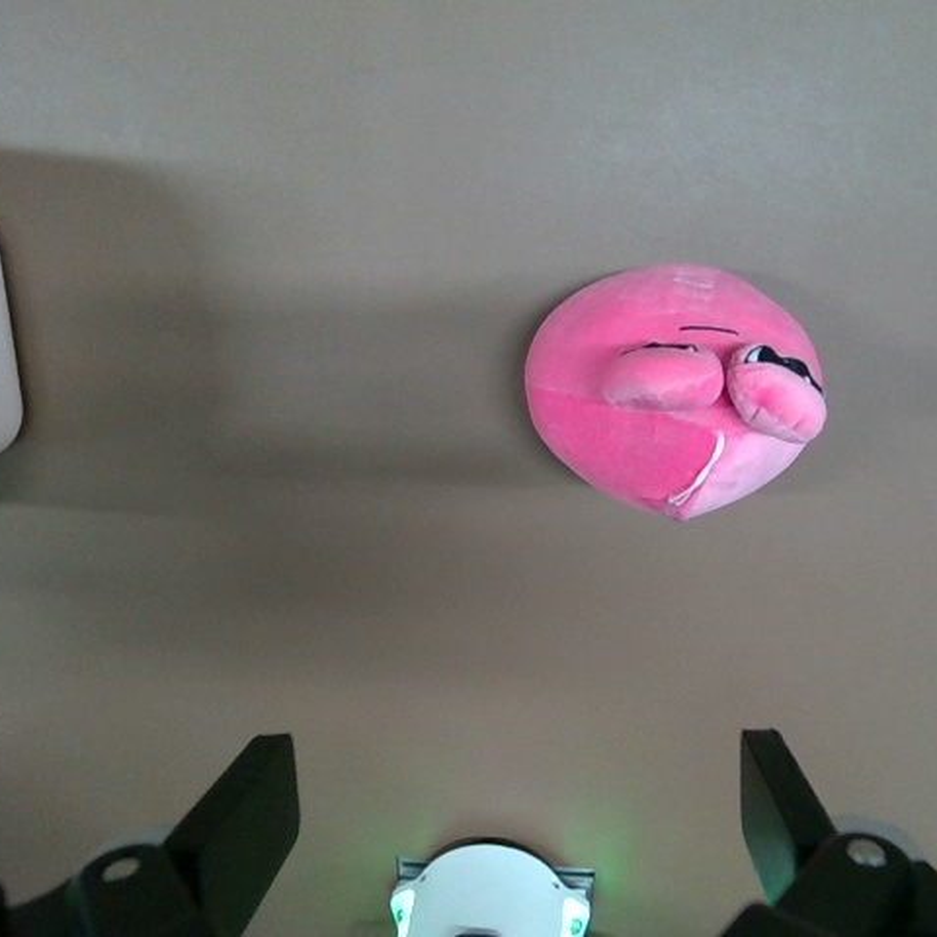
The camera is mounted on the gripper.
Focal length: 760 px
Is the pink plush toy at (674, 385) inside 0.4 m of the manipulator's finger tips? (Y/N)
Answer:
Y
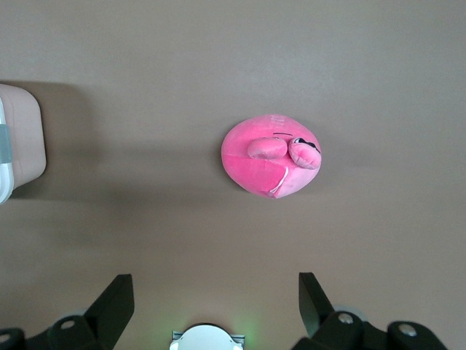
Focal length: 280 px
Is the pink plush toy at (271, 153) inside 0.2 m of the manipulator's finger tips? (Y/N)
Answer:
N
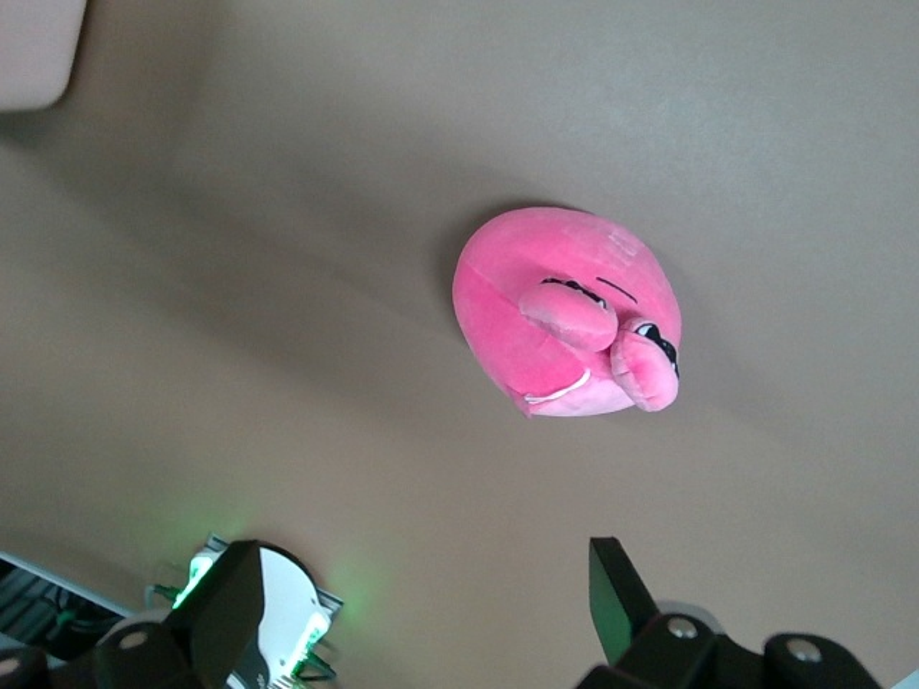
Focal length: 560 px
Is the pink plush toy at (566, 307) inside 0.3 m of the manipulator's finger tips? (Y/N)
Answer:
Y
